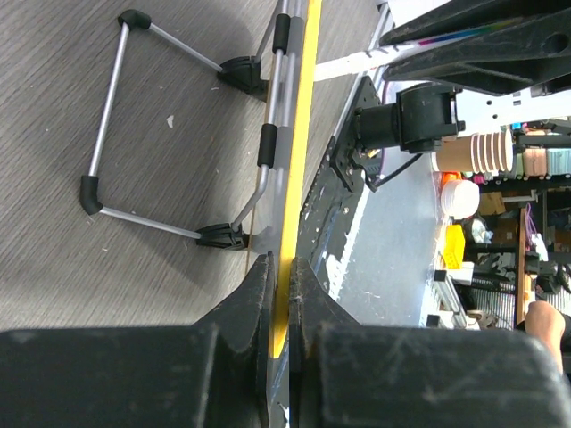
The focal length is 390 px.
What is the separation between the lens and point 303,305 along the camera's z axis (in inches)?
3.60

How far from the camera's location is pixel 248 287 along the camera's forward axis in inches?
4.12

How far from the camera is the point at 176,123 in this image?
1.053 feet

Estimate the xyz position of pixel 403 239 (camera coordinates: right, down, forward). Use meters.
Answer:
(0.228, 0.049, 0.742)

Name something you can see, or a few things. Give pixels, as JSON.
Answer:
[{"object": "thin metal wire stand", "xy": [108, 134]}]

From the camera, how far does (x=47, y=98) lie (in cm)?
24.1

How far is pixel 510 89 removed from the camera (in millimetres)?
220

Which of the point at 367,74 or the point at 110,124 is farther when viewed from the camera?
the point at 367,74

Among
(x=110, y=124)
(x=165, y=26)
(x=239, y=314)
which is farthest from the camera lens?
(x=165, y=26)

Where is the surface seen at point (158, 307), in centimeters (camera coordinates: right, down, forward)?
(-9.9, 7.3, 29.9)

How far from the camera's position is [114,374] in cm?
3.1

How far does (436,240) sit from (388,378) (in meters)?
0.969

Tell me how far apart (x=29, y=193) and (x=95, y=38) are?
0.118m

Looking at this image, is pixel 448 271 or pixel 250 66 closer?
pixel 250 66

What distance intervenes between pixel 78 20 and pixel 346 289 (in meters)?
0.436

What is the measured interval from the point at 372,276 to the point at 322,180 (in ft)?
0.668

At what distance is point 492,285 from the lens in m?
3.625

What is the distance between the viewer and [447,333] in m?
0.033
